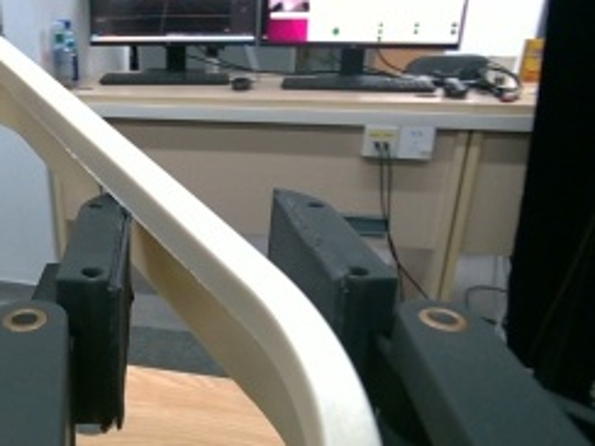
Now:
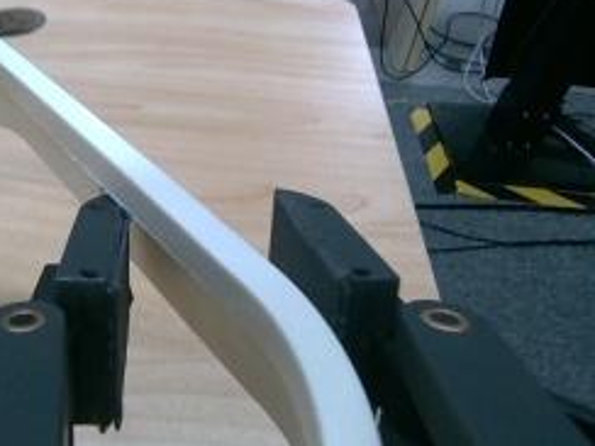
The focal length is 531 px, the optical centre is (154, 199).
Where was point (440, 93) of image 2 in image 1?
hidden
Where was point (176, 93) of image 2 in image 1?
out of view
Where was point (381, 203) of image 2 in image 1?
out of view
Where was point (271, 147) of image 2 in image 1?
out of view
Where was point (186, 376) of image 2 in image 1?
out of view
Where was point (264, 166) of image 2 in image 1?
out of view
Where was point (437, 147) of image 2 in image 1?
hidden
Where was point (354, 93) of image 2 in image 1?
out of view
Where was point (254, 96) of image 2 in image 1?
out of view
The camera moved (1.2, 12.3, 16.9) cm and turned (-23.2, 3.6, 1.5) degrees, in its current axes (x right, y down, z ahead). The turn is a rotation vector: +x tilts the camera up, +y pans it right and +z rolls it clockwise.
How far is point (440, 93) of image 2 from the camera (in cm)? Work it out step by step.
In image 1: hidden, so can't triangulate
Depth by eye ≈ 143.9 cm
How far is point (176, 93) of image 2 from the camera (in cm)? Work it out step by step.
In image 1: out of view, so can't triangulate
Depth by eye ≈ 31.1 cm
